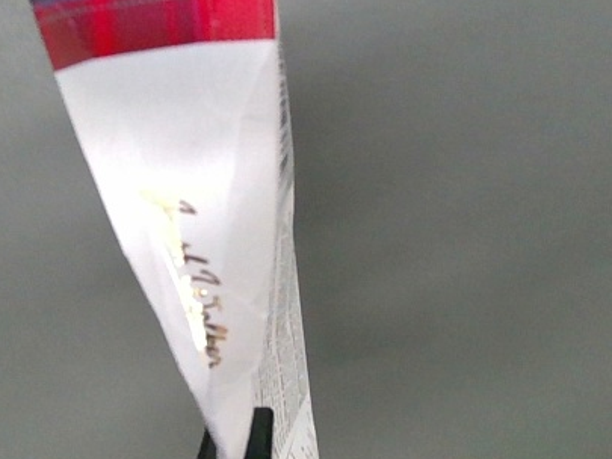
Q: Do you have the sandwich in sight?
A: no
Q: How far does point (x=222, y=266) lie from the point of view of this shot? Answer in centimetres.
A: 11.8 cm
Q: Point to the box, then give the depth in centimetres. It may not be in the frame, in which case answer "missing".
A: (x=194, y=178), 11.5 cm
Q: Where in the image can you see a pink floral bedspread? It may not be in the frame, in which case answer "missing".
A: missing
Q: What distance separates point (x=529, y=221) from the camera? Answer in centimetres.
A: 40.6 cm
